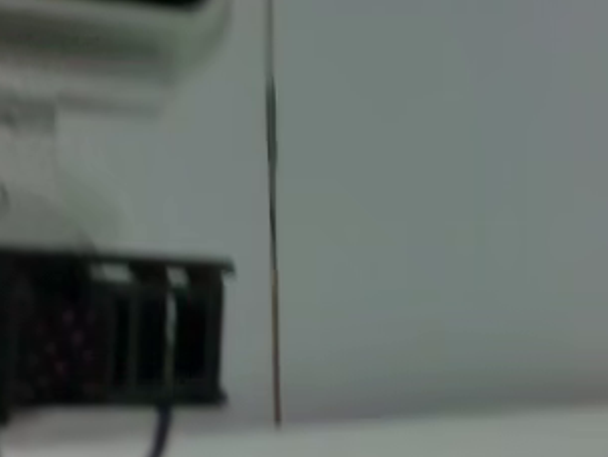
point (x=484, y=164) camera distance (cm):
65.8
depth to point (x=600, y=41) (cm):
65.4
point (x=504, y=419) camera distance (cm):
64.0
